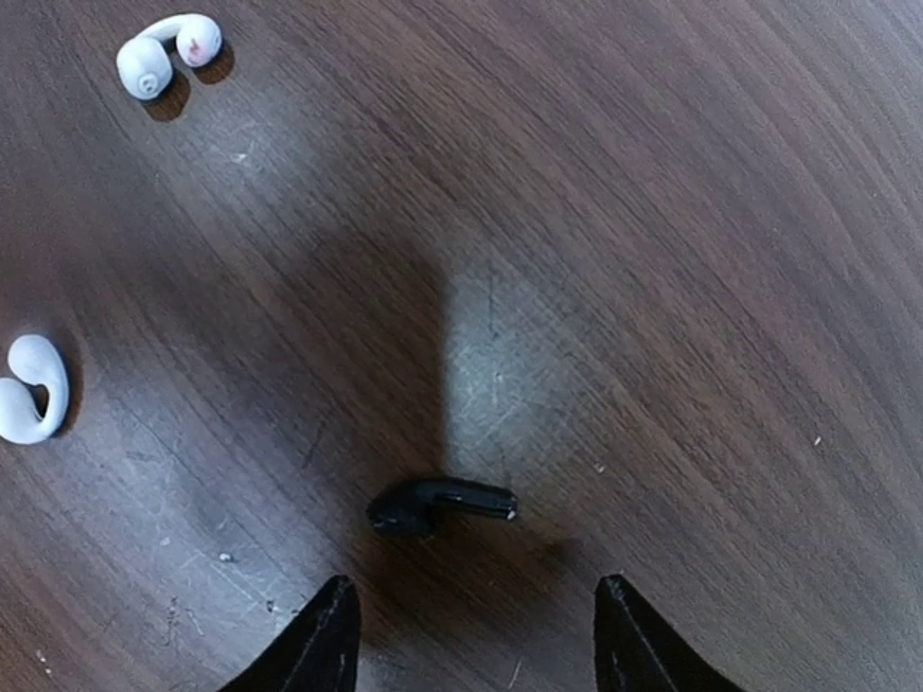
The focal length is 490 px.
If the gripper were lined up over the glossy white earbud at [46, 368] but meant to reach the black earbud at [401, 511], which way should it shift in the image, left or right? Answer in JSON.
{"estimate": "right"}
If this photo were flipped top to bottom, would the black earbud at [401, 511] appear to the right or left of the glossy white earbud at [46, 368]? Answer in JSON.
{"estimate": "right"}
